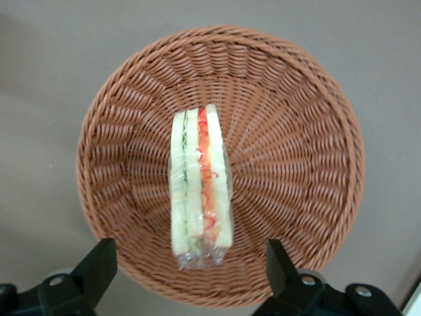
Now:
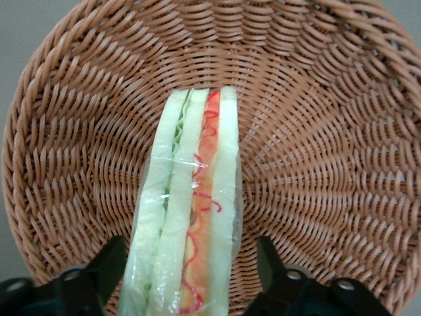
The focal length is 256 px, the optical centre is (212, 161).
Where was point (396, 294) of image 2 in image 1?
[343, 214]
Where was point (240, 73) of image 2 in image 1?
[216, 93]
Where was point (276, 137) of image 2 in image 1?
[248, 130]
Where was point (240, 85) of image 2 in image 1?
[218, 101]
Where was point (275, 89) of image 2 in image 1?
[241, 99]
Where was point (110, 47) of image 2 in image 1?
[132, 95]
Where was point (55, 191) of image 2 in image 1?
[110, 194]
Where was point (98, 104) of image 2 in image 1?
[127, 132]
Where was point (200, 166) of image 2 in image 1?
[201, 154]
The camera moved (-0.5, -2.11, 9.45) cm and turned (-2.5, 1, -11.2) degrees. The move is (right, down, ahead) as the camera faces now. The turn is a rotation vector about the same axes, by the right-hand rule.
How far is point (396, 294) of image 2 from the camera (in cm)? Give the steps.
In image 1: (343, 214)
Lens distortion: small
Corrected for the turn = (343, 214) rotated by (2.5, -1, 11.2) degrees = (325, 226)
Disparity in x = 325 − 396 = -71 px
Pixels from centre = 325 − 212 = 113 px
Depth = (focal length × move right − pixels from centre × move ahead) / disparity = (256 × (-0.5) − 113 × 9.45) / (-71) = (-128 − 1067.85) / (-71) = -1195.85 / (-71) = 16.8 cm
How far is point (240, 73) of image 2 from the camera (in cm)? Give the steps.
In image 1: (216, 93)
Lens distortion: small
Corrected for the turn = (216, 93) rotated by (2.5, -1, 11.2) degrees = (226, 83)
Disparity in x = 226 − 240 = -14 px
Pixels from centre = 226 − 212 = 14 px
Depth = (focal length × move right − pixels from centre × move ahead) / disparity = (256 × (-0.5) − 14 × 9.45) / (-14) = (-128 − 132.3) / (-14) = -260.3 / (-14) = 18.6 cm
